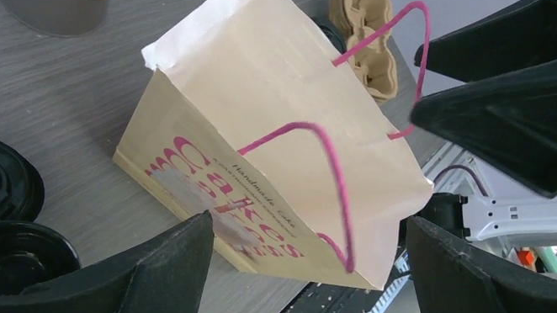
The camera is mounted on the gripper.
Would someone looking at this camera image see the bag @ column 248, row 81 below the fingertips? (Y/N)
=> N.
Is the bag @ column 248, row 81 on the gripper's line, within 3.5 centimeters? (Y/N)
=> N
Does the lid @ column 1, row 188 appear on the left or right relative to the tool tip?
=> Hmm, left.
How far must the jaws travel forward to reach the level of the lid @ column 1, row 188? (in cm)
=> Around 11.3 centimeters to go.
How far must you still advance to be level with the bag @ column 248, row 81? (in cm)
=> Around 13.5 centimeters to go.
